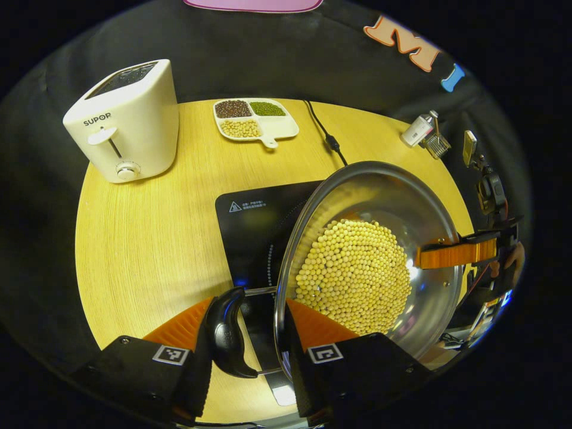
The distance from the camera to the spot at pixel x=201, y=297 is 7.6 inches.
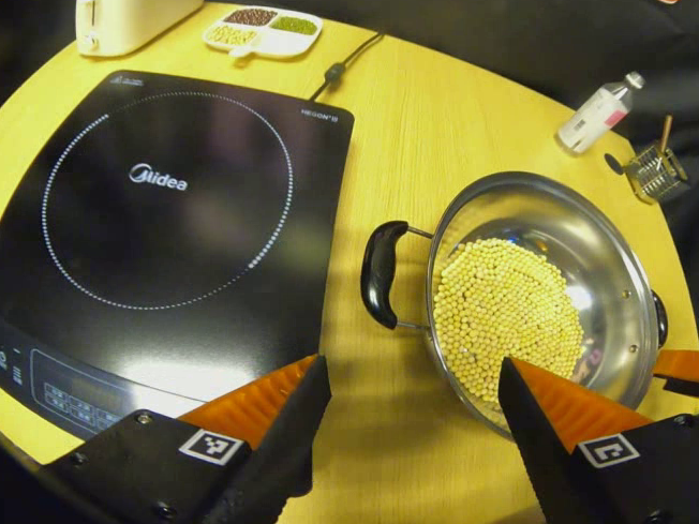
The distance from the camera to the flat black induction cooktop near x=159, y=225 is 8.0 inches.
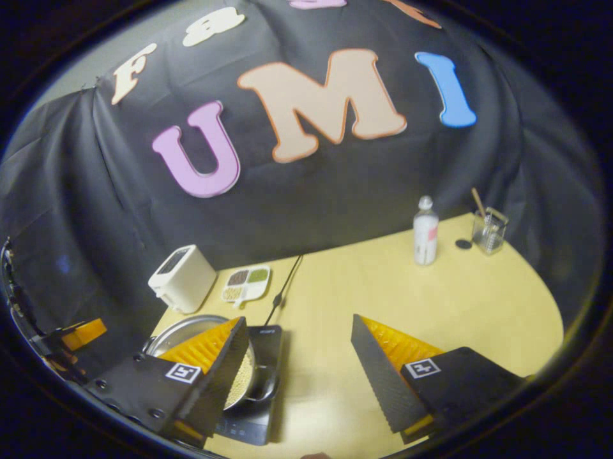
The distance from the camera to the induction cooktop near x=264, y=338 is 14.3 inches.
